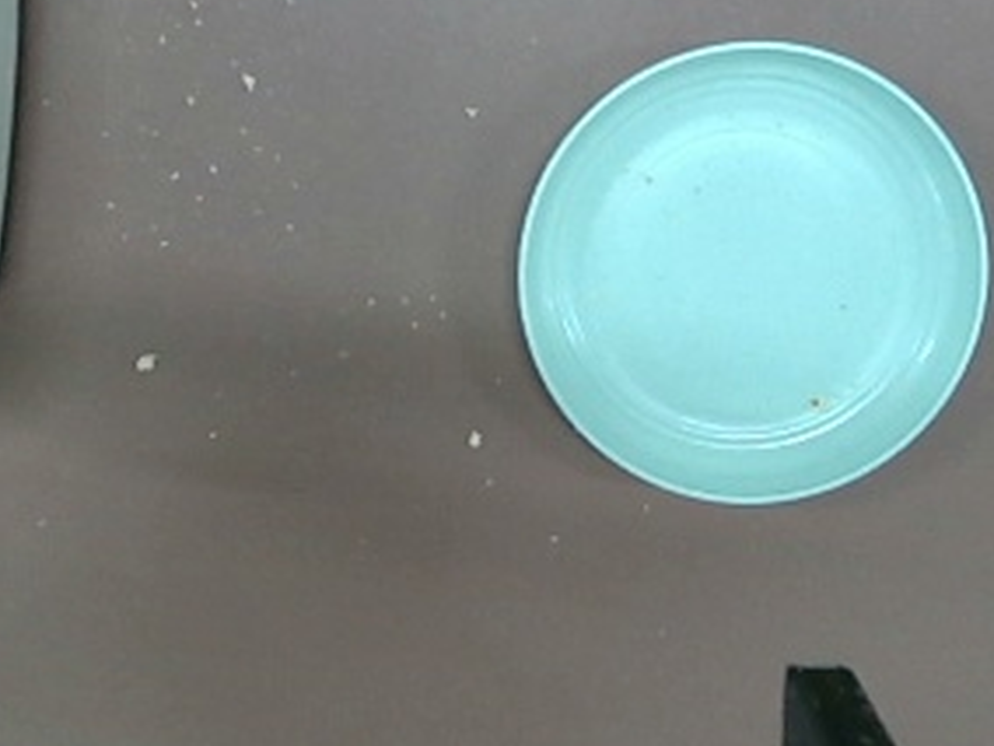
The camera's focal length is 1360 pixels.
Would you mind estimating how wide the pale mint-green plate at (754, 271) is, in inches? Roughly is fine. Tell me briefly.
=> Measured across, the pale mint-green plate at (754, 271) comes to 8 in.
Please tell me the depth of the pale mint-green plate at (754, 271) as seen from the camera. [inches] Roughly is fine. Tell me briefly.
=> From the viewpoint of this photo, the pale mint-green plate at (754, 271) is 23 in away.
